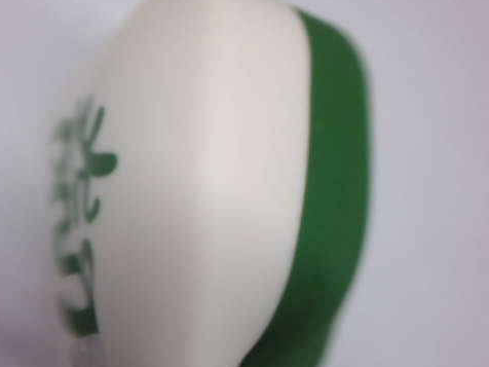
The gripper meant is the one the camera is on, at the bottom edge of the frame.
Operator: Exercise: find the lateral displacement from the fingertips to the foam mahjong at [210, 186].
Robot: right: 0.8 cm
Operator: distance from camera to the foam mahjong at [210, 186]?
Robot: 7.6 cm
